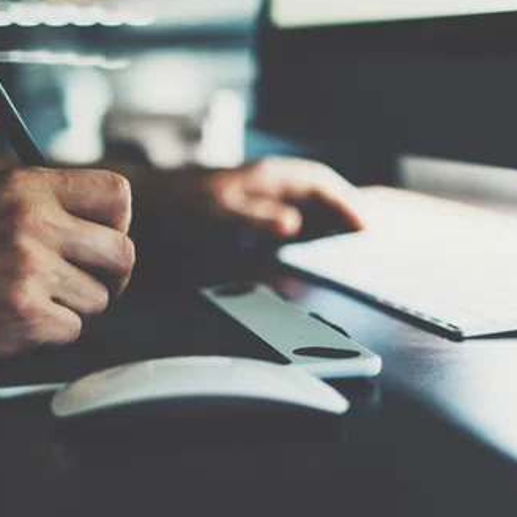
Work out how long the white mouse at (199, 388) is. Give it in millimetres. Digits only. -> 103
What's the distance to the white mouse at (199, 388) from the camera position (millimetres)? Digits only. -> 494
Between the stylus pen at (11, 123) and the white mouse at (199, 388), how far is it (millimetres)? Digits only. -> 221
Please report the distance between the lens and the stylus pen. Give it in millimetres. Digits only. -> 673
